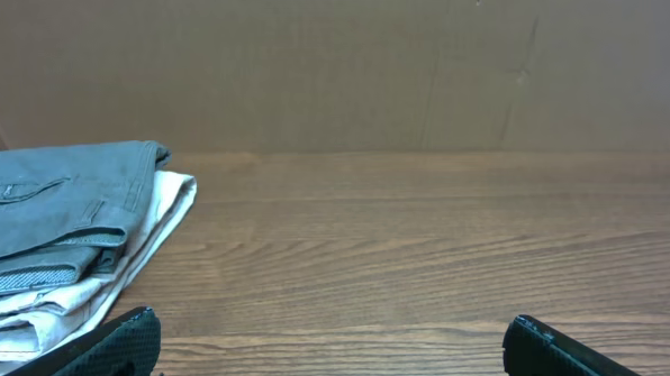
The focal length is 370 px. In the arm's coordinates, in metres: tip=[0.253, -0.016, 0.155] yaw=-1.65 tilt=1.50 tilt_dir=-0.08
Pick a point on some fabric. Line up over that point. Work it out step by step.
Fabric: at (62, 196)
Going straight down, the gripper lands: below the image
Error right in the image: about -0.237 m
Error up in the image: about 0.212 m
Image right, in the arm's axes = (cos(yaw), sin(yaw)) = (cos(-1.65), sin(-1.65)) = (-0.079, -0.997)
Image up, in the arm's axes = (-sin(yaw), cos(yaw)) = (0.997, -0.079)
Move = error right * image right + error up * image up = -0.237 * (-0.079, -0.997) + 0.212 * (0.997, -0.079) = (0.230, 0.220) m
Target = tip + move = (0.253, -0.016) + (0.230, 0.220) = (0.483, 0.204) m
Distance to move = sqrt(0.230^2 + 0.220^2) = 0.318 m
Lined up before the move (within 0.02 m)? 0.318 >= 0.02, so no
